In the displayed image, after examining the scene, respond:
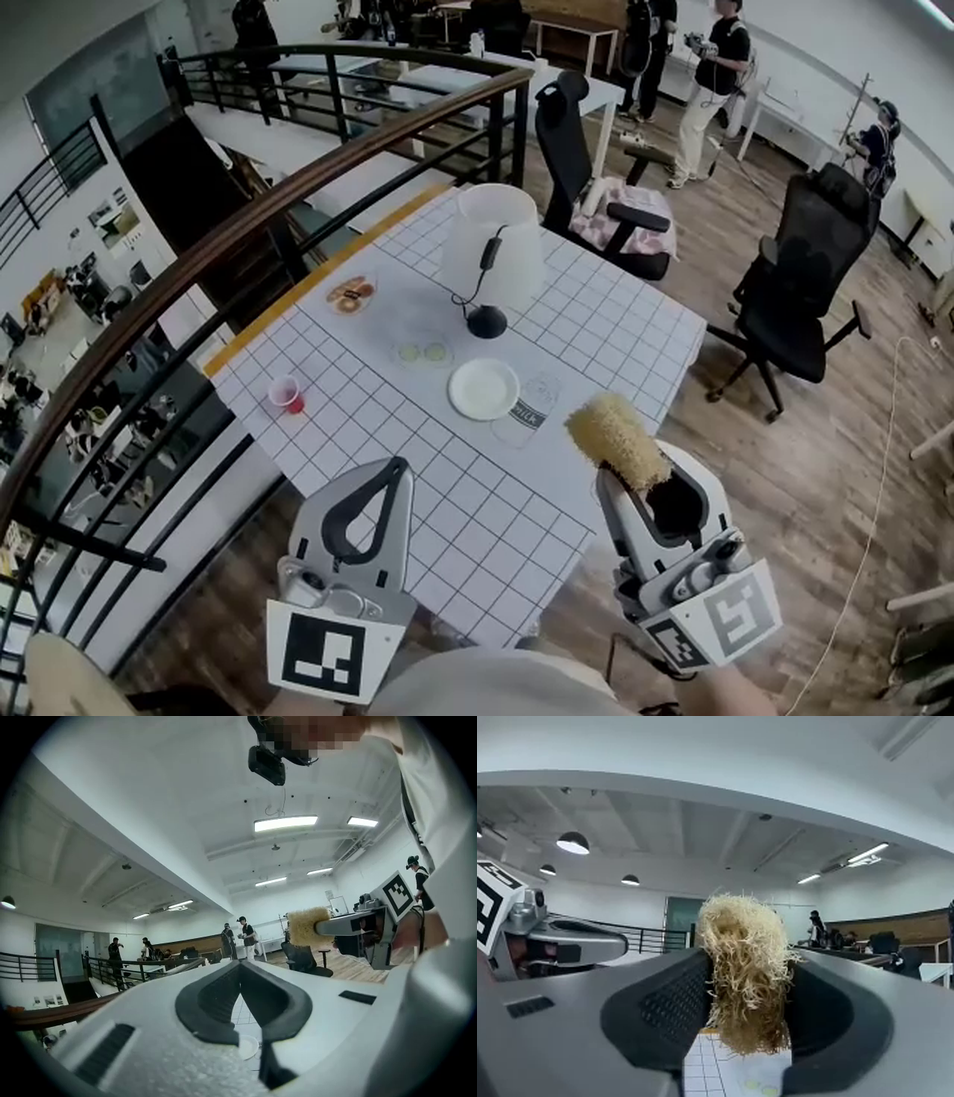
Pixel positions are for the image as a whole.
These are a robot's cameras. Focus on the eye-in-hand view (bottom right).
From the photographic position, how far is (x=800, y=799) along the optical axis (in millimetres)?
1189

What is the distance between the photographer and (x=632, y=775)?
105.3 centimetres

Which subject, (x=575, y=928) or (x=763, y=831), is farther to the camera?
(x=763, y=831)

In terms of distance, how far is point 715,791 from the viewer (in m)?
1.154

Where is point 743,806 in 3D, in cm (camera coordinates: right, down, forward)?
(19.1, -73.3, 129.4)

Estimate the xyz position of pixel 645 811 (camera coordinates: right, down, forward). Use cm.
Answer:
(-165.1, -203.9, 398.8)

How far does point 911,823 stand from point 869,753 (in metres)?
1.031

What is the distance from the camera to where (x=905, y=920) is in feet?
11.365

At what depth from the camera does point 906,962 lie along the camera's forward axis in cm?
86.2

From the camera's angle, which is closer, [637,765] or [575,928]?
[575,928]

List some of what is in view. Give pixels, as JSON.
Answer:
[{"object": "scrubber", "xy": [745, 972]}]

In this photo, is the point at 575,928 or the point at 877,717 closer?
the point at 575,928

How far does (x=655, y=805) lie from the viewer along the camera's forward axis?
3.709 m

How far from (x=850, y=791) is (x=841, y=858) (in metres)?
4.295

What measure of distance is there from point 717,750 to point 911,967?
80.69 inches

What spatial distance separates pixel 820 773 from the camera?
124.4 centimetres

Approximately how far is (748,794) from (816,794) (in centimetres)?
59.9

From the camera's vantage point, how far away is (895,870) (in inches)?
145.49
